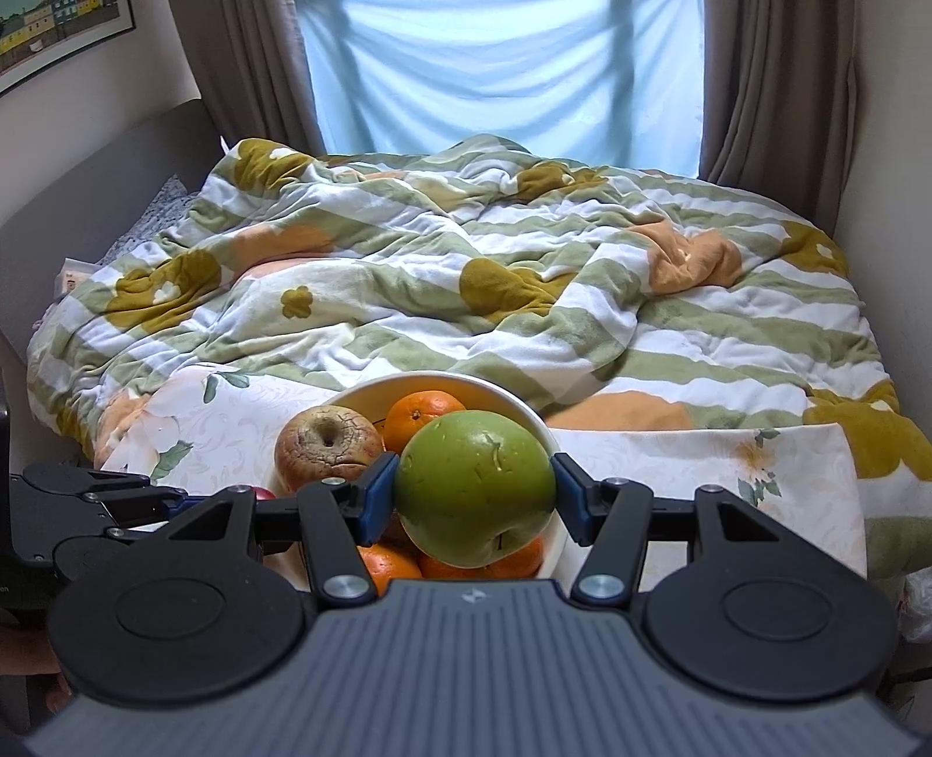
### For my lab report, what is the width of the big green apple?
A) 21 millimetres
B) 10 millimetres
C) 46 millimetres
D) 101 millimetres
C

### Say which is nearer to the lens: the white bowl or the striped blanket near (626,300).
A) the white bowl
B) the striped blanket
A

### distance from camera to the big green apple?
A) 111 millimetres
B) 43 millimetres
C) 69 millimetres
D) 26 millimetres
A

